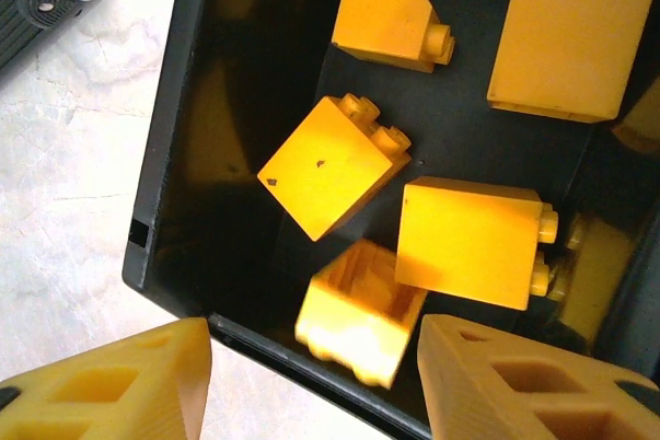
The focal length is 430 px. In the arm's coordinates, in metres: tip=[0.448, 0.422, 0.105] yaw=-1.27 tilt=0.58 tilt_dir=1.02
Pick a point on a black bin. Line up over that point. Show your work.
Black bin: at (216, 251)
Spot straight below the gripper: (367, 289)
Gap right in the picture ≈ -0.053 m
Gap up in the picture ≈ 0.009 m
Picture right, in the arm's axes = (cos(yaw), sin(yaw)) = (cos(-1.27), sin(-1.27)) = (0.296, -0.955)
Picture up, in the arm's axes = (-sin(yaw), cos(yaw)) = (0.955, 0.296)
Move = gap right × picture right + gap up × picture up = -0.053 × (0.296, -0.955) + 0.009 × (0.955, 0.296) = (-0.007, 0.053) m
New position = tip + move = (0.448, 0.422) + (-0.007, 0.053) = (0.441, 0.475) m
Length of the move = √((-0.007)² + 0.053²) = 0.053 m
Lined up already (within 0.02 m)? 0.053 ≥ 0.02, so no
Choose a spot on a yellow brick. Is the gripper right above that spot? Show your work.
Yellow brick: at (357, 319)
Spot straight below the gripper: (367, 289)
Gap right in the picture ≈ -0.001 m
Gap up in the picture ≈ -0.007 m
Picture right, in the arm's axes = (cos(yaw), sin(yaw)) = (cos(-1.27), sin(-1.27)) = (0.296, -0.955)
Picture up, in the arm's axes = (-sin(yaw), cos(yaw)) = (0.955, 0.296)
Move = gap right × picture right + gap up × picture up = -0.001 × (0.296, -0.955) + (-0.007) × (0.955, 0.296) = (-0.007, -0.001) m
New position = tip + move = (0.448, 0.422) + (-0.007, -0.001) = (0.441, 0.421) m
Length of the move = √((-0.007)² + (-0.001)²) = 0.007 m
Lined up (within 0.02 m)? 0.007 < 0.02, so yes
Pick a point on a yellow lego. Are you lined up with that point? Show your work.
Yellow lego: at (337, 160)
Spot straight below the gripper: (367, 289)
Gap right in the picture ≈ -0.012 m
Gap up in the picture ≈ 0.039 m
Picture right, in the arm's axes = (cos(yaw), sin(yaw)) = (cos(-1.27), sin(-1.27)) = (0.296, -0.955)
Picture up, in the arm's axes = (-sin(yaw), cos(yaw)) = (0.955, 0.296)
Move = gap right × picture right + gap up × picture up = -0.012 × (0.296, -0.955) + 0.039 × (0.955, 0.296) = (0.034, 0.023) m
New position = tip + move = (0.448, 0.422) + (0.034, 0.023) = (0.482, 0.445) m
Length of the move = √(0.034² + 0.023²) = 0.041 m
Lined up (within 0.02 m)? 0.041 ≥ 0.02, so no
